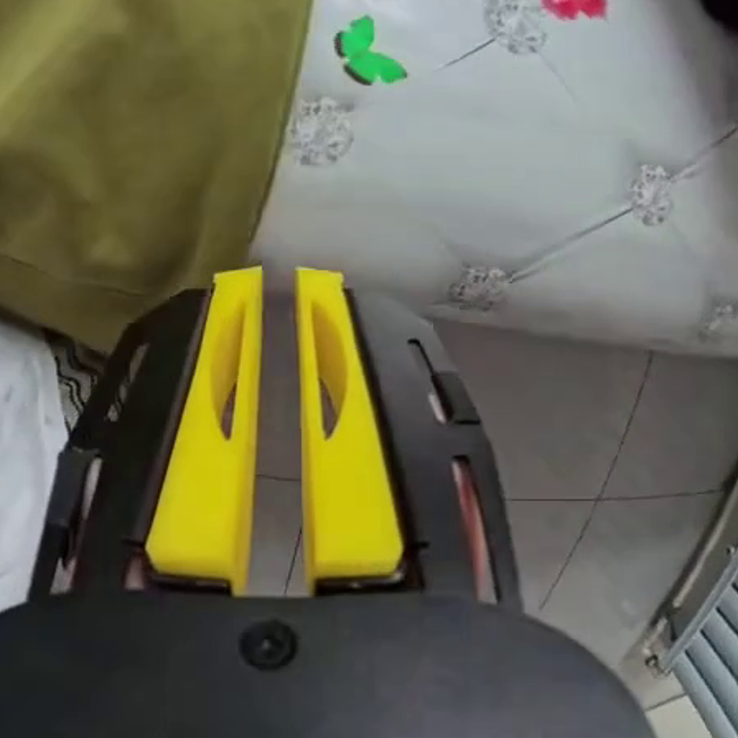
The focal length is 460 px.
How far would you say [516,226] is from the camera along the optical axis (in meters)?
0.242

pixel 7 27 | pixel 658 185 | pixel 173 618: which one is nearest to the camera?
pixel 173 618

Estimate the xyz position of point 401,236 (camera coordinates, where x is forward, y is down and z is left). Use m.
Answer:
(0.235, -0.067, -0.018)

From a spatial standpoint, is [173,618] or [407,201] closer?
[173,618]

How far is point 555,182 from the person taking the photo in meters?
0.234

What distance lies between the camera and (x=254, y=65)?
0.592 feet

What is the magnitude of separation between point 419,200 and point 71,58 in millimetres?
193

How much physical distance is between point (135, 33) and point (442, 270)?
202mm

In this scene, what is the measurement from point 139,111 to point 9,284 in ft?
0.434

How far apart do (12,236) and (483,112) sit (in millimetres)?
263

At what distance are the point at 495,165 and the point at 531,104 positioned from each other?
4.1 cm

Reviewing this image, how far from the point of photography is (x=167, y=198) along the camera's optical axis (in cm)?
20.2

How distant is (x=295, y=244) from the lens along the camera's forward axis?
0.753 feet

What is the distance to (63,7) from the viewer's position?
151 millimetres

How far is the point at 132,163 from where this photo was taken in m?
0.190

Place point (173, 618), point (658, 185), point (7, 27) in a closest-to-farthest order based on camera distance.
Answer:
1. point (173, 618)
2. point (7, 27)
3. point (658, 185)

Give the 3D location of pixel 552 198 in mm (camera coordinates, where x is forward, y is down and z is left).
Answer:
(237, -87, -104)

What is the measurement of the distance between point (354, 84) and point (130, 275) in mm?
155

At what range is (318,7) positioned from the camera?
18.6cm

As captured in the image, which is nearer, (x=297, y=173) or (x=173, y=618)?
(x=173, y=618)

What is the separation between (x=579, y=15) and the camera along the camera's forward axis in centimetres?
20.8

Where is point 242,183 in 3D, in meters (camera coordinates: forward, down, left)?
(0.203, -0.088, 0.058)
